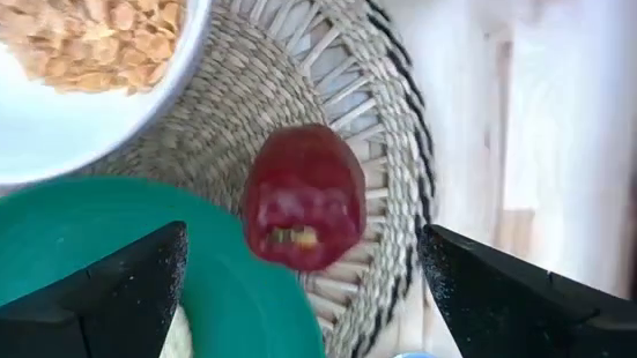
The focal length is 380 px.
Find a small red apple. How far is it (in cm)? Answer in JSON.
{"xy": [304, 196], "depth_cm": 16.5}
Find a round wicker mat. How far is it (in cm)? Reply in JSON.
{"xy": [361, 92], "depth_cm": 23.9}
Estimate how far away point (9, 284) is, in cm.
23.6
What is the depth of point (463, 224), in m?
0.259
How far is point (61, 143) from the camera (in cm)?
17.5
